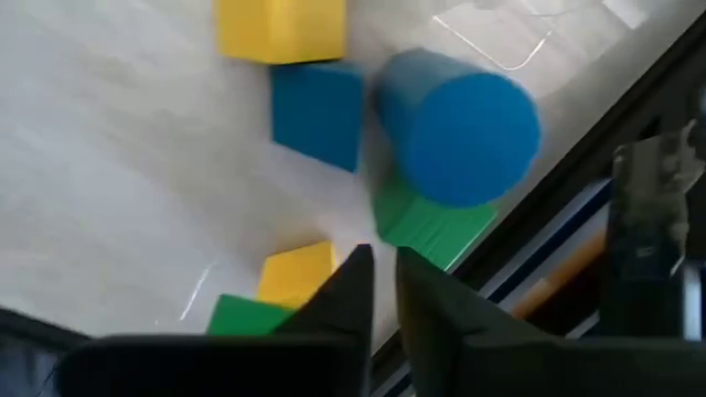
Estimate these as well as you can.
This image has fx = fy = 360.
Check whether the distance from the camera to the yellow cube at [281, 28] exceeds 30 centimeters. Nope.
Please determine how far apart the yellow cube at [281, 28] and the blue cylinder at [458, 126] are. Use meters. Roughly 0.059 meters.
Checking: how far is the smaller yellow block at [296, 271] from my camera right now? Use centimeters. That's 14.2 centimeters.
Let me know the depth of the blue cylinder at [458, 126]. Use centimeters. 8.4 centimeters from the camera.
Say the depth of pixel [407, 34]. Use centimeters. Somewhere near 12.4 centimeters.
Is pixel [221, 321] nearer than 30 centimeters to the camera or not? Yep.
